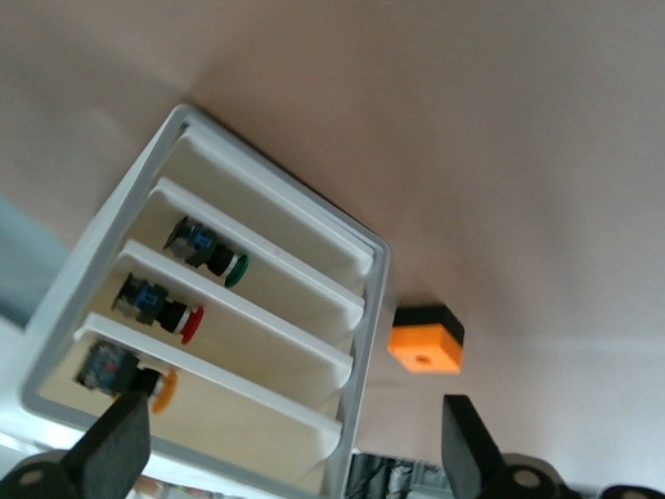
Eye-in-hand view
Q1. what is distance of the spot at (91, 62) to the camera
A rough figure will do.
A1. 46 centimeters

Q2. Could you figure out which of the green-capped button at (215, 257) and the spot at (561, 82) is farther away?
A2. the green-capped button at (215, 257)

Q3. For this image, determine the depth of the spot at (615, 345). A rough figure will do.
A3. 64 centimeters

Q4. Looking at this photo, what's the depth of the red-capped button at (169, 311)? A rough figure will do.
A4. 46 centimeters

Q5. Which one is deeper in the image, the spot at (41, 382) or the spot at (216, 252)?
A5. the spot at (216, 252)

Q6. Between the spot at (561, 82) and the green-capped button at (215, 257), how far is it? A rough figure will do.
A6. 34 centimeters

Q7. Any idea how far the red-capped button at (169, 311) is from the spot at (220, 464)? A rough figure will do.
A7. 14 centimeters

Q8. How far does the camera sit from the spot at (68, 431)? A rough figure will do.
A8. 34 centimeters

